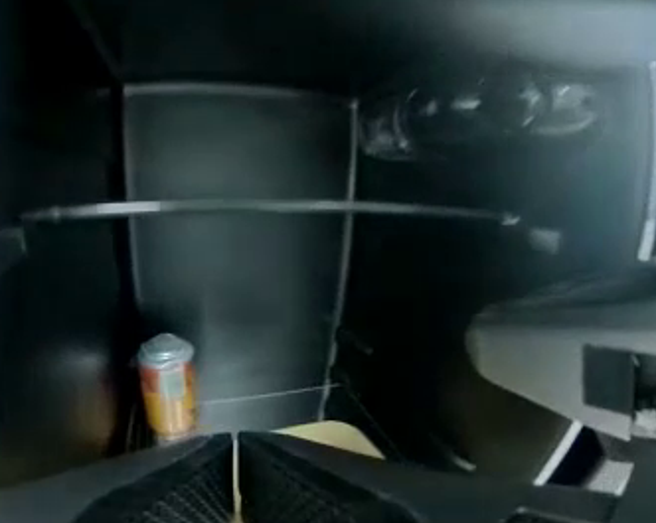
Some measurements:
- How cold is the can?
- I can't tell the can's temperature from a photo.
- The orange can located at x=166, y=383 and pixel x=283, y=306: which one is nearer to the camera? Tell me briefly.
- It looks like the orange can located at x=166, y=383 is nearer.
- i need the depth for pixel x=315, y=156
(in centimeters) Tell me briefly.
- Maybe 37.1 cm.
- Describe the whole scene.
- The view looks into a dark space with smooth panels and a thin horizontal bar running across it. A can with an orange label stands at the lower left, and a pale object lies near the bottom. Dark gripper fingers with a textured surface reach in from the bottom edge, and a light grey part juts in from the right.
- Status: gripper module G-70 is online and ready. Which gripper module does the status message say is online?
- The status message says module G-70 is online.
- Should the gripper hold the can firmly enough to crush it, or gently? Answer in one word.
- Gently
